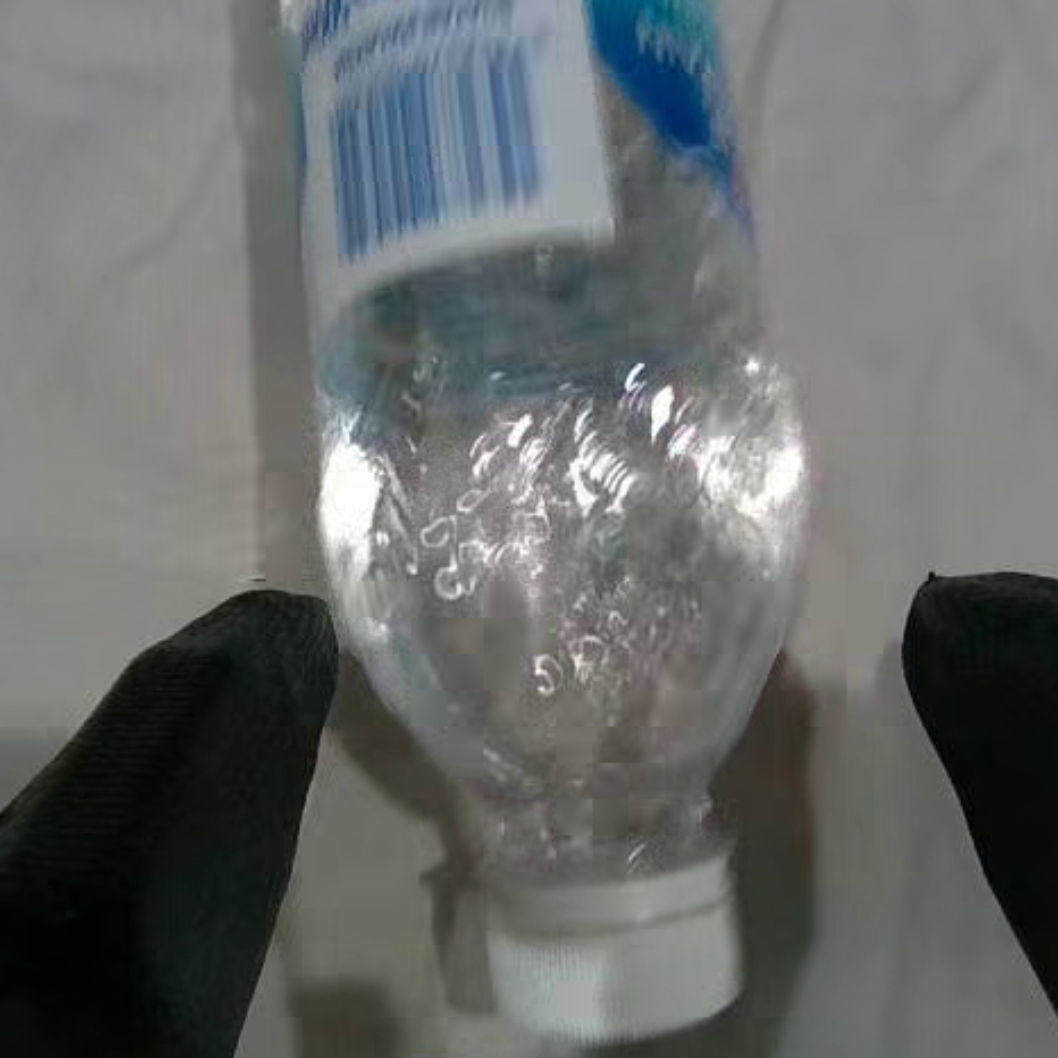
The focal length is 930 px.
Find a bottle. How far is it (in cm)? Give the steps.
Location: (564, 459)
Edges: (321, 529), (806, 496)
Apparent span = √((806 − 321)² + (529 − 496)²) = 486 px
Physical span ≈ 5.4 cm
Depth = focal length × physical span ÷ apparent span = 930 × 5.4 ÷ 486 = 10.3 cm
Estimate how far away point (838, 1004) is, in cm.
12.5
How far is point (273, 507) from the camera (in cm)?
13.1
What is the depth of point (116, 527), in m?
0.13
